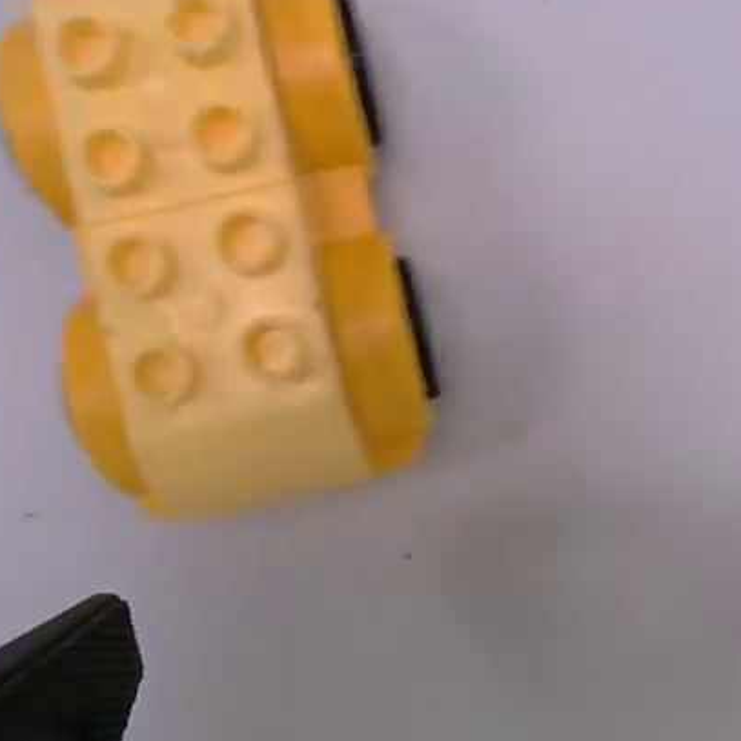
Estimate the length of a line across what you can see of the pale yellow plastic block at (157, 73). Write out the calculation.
Physical size ≈ 3.1 cm
Edge pixels: (51, 96), (263, 52)
Apparent size = √((263 − 51)² + (96 − 52)²) = 217 px
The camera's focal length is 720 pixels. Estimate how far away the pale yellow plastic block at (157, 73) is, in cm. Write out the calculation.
Depth = focal length × physical size ÷ apparent size = 720 × 3.1 ÷ 217 = 10.3 cm
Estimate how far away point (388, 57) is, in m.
0.143
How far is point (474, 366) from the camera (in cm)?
14.4
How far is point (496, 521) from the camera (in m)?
0.144
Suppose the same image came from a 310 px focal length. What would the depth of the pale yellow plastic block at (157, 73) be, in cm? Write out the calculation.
Depth = focal length × physical size ÷ apparent size = 310 × 3.1 ÷ 217 = 4.4 cm
